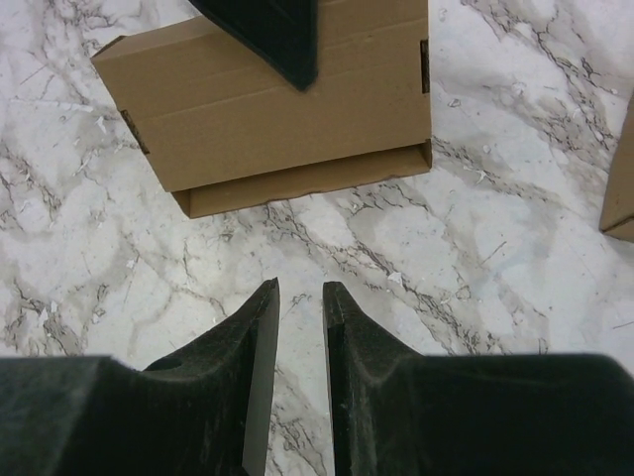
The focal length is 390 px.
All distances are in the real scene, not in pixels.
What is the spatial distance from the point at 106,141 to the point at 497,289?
321 millimetres

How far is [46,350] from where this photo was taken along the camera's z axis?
0.284 m

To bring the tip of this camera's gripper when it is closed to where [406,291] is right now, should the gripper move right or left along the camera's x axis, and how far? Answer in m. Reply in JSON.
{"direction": "right", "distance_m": 0.063}

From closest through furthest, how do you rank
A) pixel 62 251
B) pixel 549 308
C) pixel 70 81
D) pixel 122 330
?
pixel 549 308, pixel 122 330, pixel 62 251, pixel 70 81

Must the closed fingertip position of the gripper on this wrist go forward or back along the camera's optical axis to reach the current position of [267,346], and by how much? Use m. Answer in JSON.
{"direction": "back", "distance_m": 0.038}

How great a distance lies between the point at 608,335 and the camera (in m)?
0.226

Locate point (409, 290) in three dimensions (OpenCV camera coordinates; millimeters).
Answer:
(58, 32, 251)

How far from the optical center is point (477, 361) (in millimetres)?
34

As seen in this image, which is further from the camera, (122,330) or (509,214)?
(122,330)

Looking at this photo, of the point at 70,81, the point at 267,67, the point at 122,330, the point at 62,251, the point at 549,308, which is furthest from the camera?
the point at 70,81

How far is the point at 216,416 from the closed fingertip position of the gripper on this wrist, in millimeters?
93

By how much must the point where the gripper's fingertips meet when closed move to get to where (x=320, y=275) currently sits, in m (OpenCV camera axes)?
(0.008, 0.006, 0.114)

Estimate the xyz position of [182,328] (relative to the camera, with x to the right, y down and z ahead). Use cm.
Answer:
(-9.5, 6.2, 27.0)

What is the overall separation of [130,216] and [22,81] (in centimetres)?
19.0

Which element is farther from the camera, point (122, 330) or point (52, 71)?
point (52, 71)

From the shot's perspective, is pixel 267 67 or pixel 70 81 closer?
pixel 267 67

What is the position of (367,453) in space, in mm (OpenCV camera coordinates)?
(7, 33, 60)

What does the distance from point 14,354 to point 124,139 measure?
184 millimetres

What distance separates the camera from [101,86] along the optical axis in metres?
0.339

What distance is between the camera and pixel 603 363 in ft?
0.113

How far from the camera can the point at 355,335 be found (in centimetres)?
9.0

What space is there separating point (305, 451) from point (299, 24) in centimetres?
23.8

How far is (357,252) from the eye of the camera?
263 millimetres

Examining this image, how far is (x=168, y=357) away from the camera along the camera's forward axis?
7.8cm

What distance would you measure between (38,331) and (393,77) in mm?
307

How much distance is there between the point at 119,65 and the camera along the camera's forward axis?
20.8cm

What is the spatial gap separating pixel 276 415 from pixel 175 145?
7.09 inches
